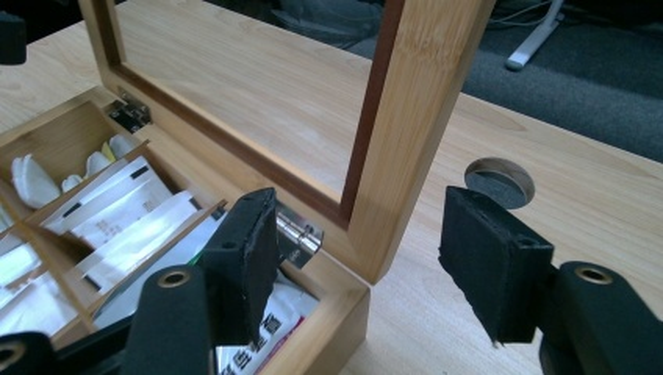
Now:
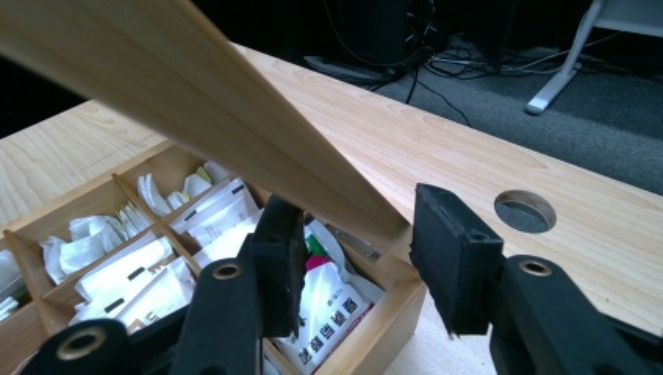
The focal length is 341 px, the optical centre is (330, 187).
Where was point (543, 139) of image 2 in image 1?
[522, 96]
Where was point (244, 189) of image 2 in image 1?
[149, 172]
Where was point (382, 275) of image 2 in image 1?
[312, 281]
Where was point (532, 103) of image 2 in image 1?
[512, 58]
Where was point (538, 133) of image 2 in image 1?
[518, 90]
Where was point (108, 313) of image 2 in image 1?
out of view
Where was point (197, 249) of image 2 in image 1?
[87, 251]
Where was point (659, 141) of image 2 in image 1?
[636, 95]
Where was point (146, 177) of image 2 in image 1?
[23, 159]
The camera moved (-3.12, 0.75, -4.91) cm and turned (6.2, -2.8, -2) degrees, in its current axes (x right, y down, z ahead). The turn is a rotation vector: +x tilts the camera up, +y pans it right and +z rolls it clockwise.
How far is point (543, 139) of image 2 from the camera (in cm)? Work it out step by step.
Match in image 1: (522, 96)
Lens distortion: small
With the camera's turn undone = (522, 96) rotated by (-6.2, 2.8, 2) degrees = (543, 140)
Shift in y = 140 - 139 = 1 px, too small to triangulate
Estimated depth: about 134.7 cm
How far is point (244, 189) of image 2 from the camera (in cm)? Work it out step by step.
Match in image 1: (149, 172)
Lens distortion: small
With the camera's turn undone = (149, 172) rotated by (-6.2, 2.8, 2) degrees = (170, 203)
Shift in x = 170 - 244 = -74 px
Pixels from centre = 170 - 330 = -160 px
Depth = (focal length * move right - pixels from centre * move ahead) / shift = (341 * (-3.12) - (-160) * (-4.91)) / (-74) = (-1063.92 - 785.6) / (-74) = -1849.52 / (-74) = 25.0 cm
